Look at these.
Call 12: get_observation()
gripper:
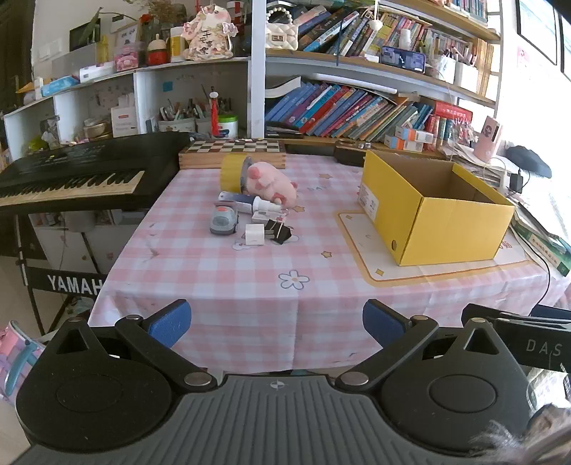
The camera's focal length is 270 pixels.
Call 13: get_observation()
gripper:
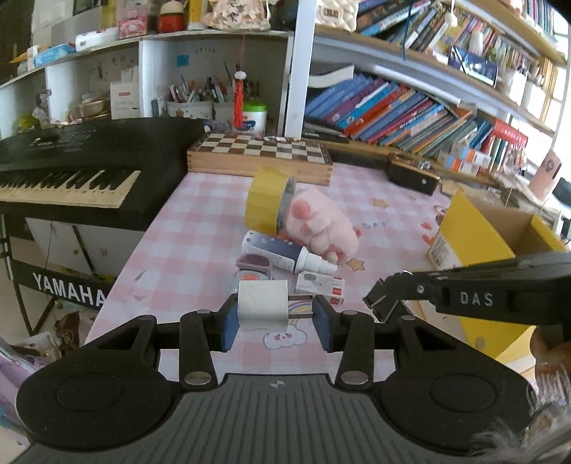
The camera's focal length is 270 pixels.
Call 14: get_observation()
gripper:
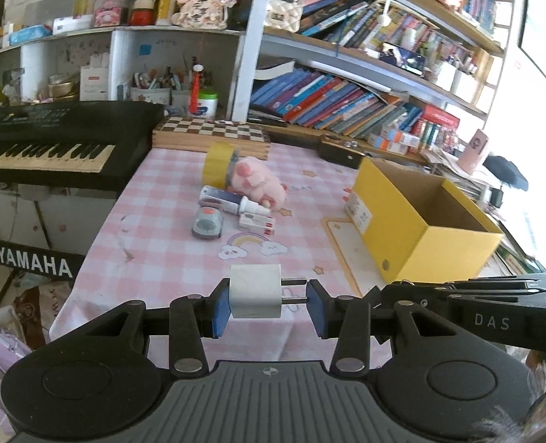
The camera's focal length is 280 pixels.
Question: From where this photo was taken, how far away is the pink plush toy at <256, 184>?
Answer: The depth is 0.45 metres.

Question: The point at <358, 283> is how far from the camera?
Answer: Somewhere near 0.38 metres.

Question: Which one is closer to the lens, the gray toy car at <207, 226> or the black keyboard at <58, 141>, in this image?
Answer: It's the gray toy car.

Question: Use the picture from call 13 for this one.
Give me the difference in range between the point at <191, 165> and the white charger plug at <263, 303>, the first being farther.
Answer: by 0.36 metres

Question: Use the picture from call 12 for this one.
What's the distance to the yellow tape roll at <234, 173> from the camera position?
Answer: The camera is 0.49 metres from the yellow tape roll at <234, 173>.

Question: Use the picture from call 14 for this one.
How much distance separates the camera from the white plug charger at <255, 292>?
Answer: Somewhere near 0.14 metres.

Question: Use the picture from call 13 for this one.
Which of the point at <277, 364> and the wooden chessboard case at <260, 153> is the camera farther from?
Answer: My answer is the wooden chessboard case at <260, 153>.

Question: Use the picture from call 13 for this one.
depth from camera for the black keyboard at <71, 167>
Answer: 0.46 metres from the camera.

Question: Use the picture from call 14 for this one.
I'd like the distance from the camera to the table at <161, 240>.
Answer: The depth is 0.37 metres.

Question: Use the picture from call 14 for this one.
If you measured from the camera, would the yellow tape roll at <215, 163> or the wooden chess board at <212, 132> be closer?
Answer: Going with the yellow tape roll.

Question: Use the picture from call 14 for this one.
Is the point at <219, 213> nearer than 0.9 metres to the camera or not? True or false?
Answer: true

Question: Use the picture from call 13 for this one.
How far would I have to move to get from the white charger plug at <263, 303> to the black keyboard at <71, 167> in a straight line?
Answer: About 0.59 metres apart.

